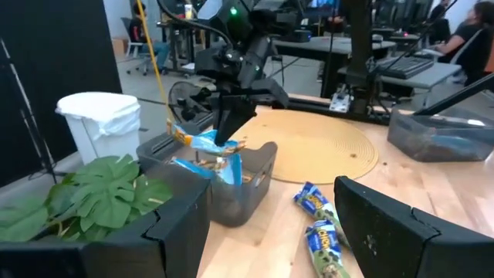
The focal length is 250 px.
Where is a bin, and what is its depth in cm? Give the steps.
Location: (100, 113)
Opposite edges: (70, 129), (139, 123)
Apparent span = √((139 - 70)² + (129 - 123)²) = 69 px
Physical span ≈ 39.6 cm
Depth = focal length × physical span / apparent span = 250 × 39.6 / 69 = 143.5 cm
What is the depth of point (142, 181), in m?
0.255
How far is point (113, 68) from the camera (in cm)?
222.5
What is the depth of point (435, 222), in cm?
6.5
